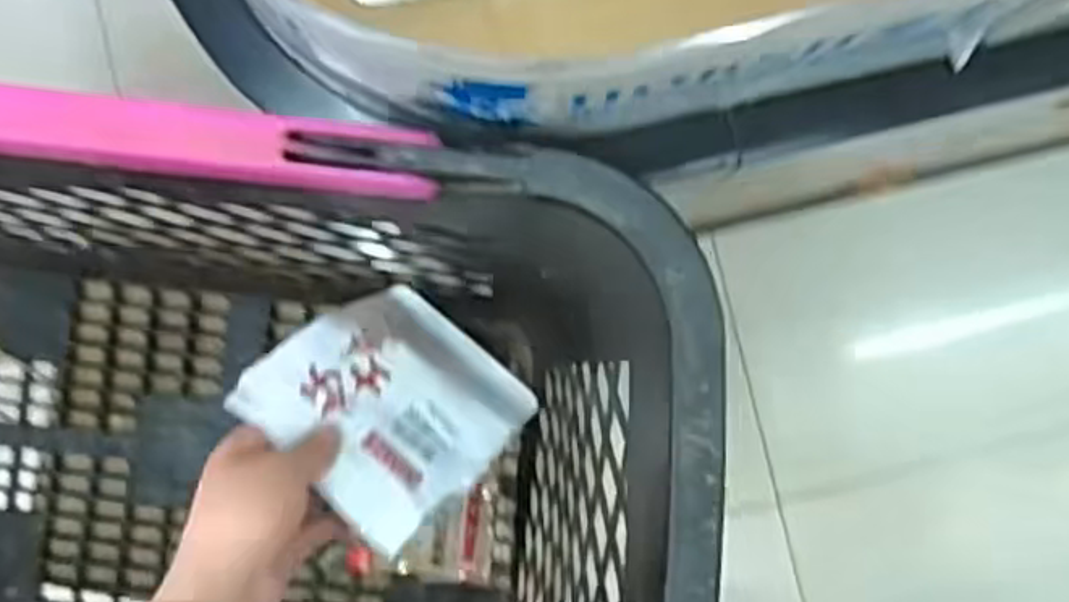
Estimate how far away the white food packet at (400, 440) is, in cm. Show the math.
Edge pixels: (304, 325), (471, 491)
True span ≈ 12.7 cm
Apparent span = √((471 − 304)² + (491 − 325)²) = 235 px
Focal length ≈ 1050 px
Depth = focal length × true span / apparent span = 1050 × 12.7 / 235 = 56.7 cm
